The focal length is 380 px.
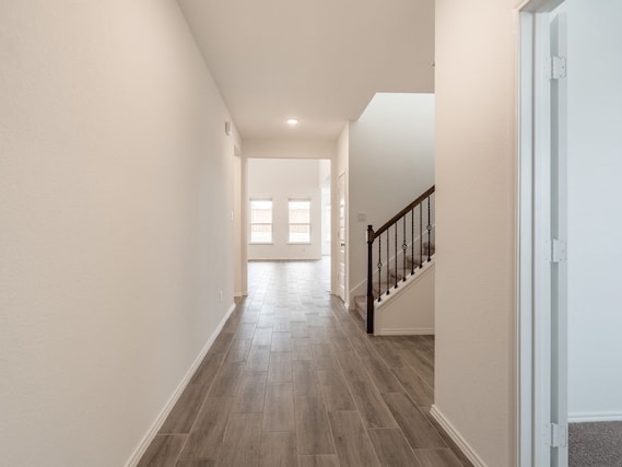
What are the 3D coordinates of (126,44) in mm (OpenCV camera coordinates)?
(-836, -854, 1685)

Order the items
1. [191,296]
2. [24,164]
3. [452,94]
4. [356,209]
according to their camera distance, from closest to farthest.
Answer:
[24,164] → [452,94] → [191,296] → [356,209]

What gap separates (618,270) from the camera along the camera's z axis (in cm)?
227

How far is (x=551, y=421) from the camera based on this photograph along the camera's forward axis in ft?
5.17

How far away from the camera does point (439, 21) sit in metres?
2.25

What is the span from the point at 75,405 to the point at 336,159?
559 cm

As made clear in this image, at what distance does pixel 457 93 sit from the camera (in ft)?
6.66

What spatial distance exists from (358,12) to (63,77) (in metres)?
2.06

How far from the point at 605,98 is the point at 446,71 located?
0.95 metres

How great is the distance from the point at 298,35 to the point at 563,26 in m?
1.85

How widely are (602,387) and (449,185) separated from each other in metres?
1.51

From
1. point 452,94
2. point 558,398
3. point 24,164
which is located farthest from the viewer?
point 452,94

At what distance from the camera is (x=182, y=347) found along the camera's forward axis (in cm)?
260

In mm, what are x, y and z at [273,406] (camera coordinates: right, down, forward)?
(-238, 1098, 2405)

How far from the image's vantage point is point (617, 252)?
2262mm

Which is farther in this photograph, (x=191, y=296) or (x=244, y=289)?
(x=244, y=289)

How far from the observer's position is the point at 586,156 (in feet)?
7.33

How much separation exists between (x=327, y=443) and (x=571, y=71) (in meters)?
2.48

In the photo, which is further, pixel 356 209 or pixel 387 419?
pixel 356 209

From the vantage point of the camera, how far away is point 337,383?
278 centimetres

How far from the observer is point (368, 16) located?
2.66m

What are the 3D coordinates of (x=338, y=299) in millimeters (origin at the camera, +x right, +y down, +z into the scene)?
(433, 1055, 6126)

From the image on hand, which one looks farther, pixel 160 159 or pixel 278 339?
pixel 278 339
